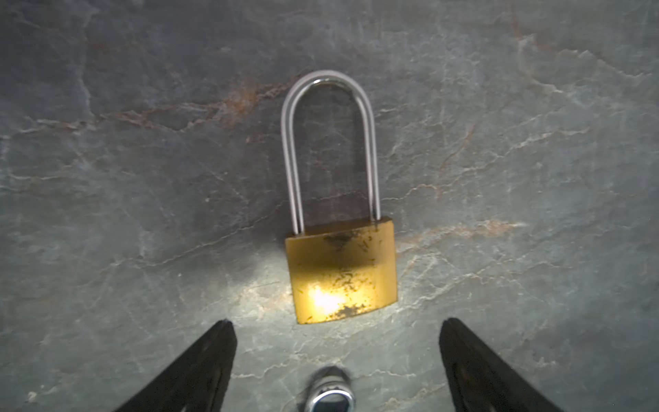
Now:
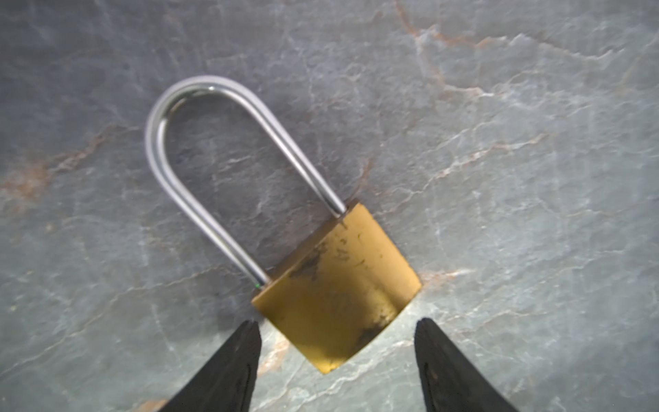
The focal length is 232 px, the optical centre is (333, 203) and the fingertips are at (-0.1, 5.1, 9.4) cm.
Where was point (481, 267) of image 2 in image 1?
[533, 223]
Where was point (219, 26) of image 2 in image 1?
[395, 9]
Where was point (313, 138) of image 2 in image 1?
[439, 103]
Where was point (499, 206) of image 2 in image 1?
[552, 177]
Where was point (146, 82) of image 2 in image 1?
[338, 40]
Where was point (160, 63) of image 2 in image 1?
[350, 28]
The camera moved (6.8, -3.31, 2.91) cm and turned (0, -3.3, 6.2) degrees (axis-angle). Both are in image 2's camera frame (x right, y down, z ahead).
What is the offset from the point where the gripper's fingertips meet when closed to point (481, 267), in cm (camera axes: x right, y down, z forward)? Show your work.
Same point in image 1: (533, 223)
Lens distortion: small
Without the rotation = (533, 223) rotated by (0, 3.3, -6.2) degrees = (559, 200)
Shift in x = 559 − 481 = 78 px
Pixels from centre = 559 − 333 = 226 px
Depth = (focal length × move right − pixels from centre × move ahead) ÷ shift = (232 × 6.8 − 226 × 2.91) ÷ 78 = (1577.6 − 657.66) ÷ 78 = 919.94 ÷ 78 = 11.8 cm
Right of the camera ≈ 7.5 cm
Down from the camera ≈ 3.1 cm
From the fingertips = (right, down, depth) − fingertips = (7.5, 3.1, 11.8) − (-0.1, 5.1, 9.4) = (7.6, -2.0, 2.4) cm
Between the fingers? no
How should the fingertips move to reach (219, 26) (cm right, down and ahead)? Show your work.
Same point in image 1: (395, 9)
Lens distortion: small
Without the rotation = (395, 9) rotated by (0, 3.3, -6.2) degrees = (388, 0)
Shift in x = 388 − 219 = 169 px
Pixels from centre = 388 − 333 = 55 px
Depth = (focal length × move right − pixels from centre × move ahead) ÷ shift = (232 × 6.8 − 55 × 2.91) ÷ 169 = (1577.6 − 160.05) ÷ 169 = 1417.55 ÷ 169 = 8.4 cm
Right of the camera ≈ -4.2 cm
Down from the camera ≈ -6.0 cm
From the fingertips = (right, down, depth) − fingertips = (-4.2, -6.0, 8.4) − (-0.1, 5.1, 9.4) = (-4.1, -11.1, -1.0) cm
Between the fingers? no
